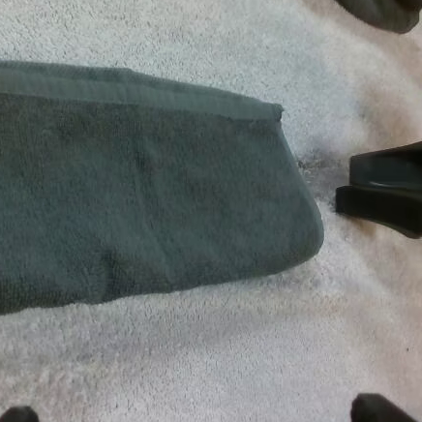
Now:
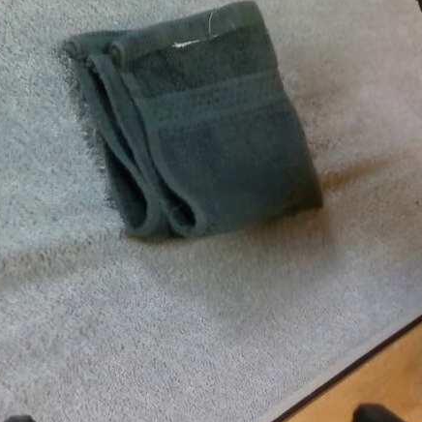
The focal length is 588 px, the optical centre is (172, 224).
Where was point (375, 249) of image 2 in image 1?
[360, 382]
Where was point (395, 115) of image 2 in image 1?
[407, 262]
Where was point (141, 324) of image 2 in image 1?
[137, 390]
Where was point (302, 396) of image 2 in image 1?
out of view
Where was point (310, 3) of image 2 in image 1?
[359, 140]
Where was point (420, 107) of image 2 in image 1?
out of view
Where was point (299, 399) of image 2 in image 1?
out of view
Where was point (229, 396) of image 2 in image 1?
out of view
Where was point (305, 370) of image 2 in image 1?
out of view
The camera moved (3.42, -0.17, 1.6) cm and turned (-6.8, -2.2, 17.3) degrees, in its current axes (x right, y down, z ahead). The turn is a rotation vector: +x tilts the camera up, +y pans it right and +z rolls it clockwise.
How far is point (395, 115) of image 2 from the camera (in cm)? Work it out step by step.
Same point in image 1: (407, 262)
Lens distortion: small
Corrected for the turn = (407, 262) rotated by (6.8, 2.2, -17.3) degrees = (425, 116)
Shift in x = 425 − 395 = 30 px
Pixels from centre = 425 − 172 = 253 px
Depth = (focal length × move right − pixels from centre × move ahead) / shift = (588 × 3.42 − 253 × 1.6) / 30 = (2010.96 − 404.8) / 30 = 1606.16 / 30 = 53.5 cm
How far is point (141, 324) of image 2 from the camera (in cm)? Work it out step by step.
Same point in image 1: (137, 390)
Lens distortion: small
Corrected for the turn = (137, 390) rotated by (6.8, 2.2, -17.3) degrees = (199, 317)
Shift in x = 199 − 141 = 58 px
Pixels from centre = 199 − 172 = 27 px
Depth = (focal length × move right − pixels from centre × move ahead) / shift = (588 × 3.42 − 27 × 1.6) / 58 = (2010.96 − 43.2) / 58 = 1967.76 / 58 = 33.9 cm
